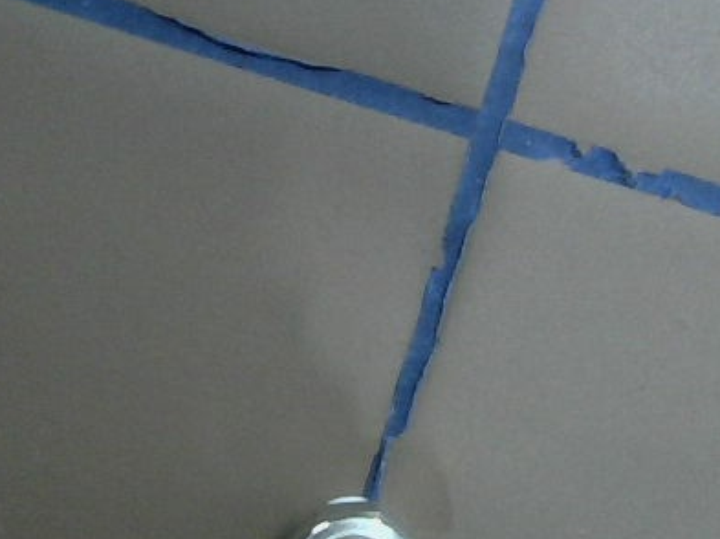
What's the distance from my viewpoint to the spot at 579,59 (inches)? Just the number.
10.9
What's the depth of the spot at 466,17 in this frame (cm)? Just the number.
27.6
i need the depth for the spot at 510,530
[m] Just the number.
0.278
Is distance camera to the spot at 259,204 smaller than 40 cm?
Yes.
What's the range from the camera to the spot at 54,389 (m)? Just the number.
0.278
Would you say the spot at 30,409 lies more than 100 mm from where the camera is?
Yes.
